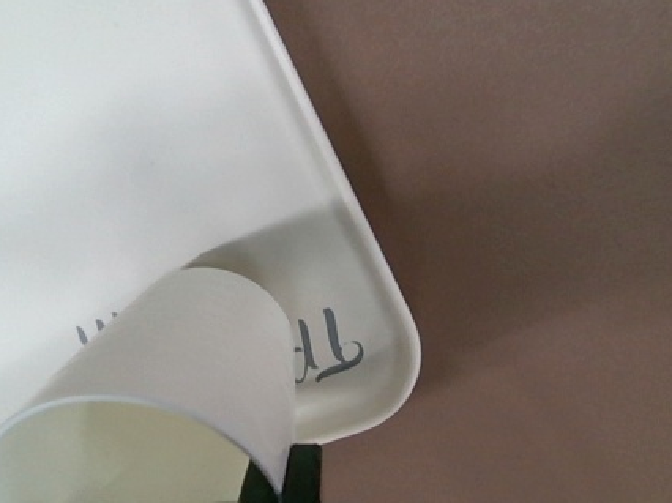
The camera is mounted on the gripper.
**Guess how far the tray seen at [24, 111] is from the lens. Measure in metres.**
Around 0.20m

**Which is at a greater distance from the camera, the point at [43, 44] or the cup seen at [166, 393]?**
The point at [43, 44]

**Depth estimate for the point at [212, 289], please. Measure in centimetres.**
Around 18cm

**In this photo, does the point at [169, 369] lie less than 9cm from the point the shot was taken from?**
No

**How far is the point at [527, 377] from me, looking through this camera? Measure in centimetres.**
Around 21cm

